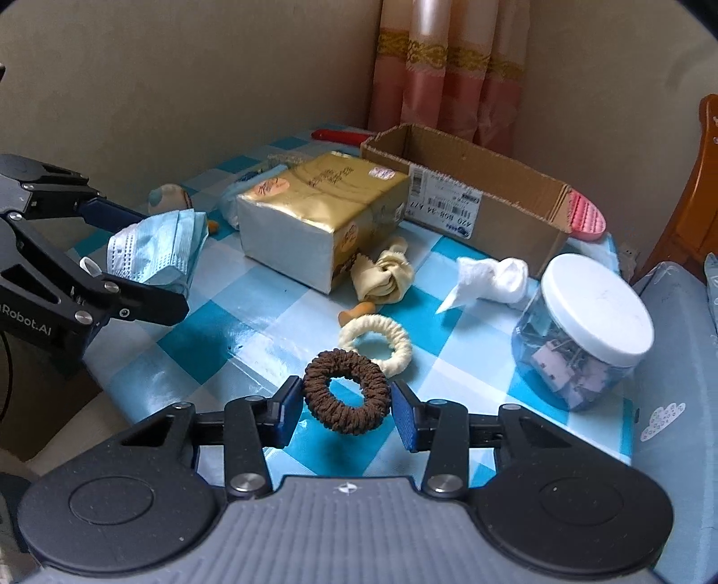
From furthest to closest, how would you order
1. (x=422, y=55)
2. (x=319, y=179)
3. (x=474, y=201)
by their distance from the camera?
(x=422, y=55), (x=474, y=201), (x=319, y=179)

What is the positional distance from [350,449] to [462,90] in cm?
68.8

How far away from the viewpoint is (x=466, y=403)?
0.658ft

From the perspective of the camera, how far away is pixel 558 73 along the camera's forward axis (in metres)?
0.70

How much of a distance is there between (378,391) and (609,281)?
19.9 cm

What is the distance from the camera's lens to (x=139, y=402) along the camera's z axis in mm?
178

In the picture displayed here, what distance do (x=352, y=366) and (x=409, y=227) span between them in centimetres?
22.4

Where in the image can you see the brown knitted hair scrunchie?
[344, 392]

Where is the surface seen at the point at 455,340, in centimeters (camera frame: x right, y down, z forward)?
(7.9, 2.3, 23.7)

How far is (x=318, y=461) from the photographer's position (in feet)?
0.55

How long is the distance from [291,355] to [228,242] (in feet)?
0.47

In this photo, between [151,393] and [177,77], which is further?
[177,77]

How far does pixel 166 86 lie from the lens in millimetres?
290

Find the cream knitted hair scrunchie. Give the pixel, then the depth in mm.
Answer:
(378, 342), 229 mm

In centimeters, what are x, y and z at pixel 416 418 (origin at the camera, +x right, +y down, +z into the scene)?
(2.1, 3.4, 9.9)

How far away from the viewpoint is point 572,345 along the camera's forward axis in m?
0.17

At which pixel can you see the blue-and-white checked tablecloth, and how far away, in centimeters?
(251, 328), 22.9 centimeters

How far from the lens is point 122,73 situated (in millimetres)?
231

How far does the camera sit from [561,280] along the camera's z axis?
189 millimetres

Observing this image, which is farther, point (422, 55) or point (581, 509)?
point (422, 55)
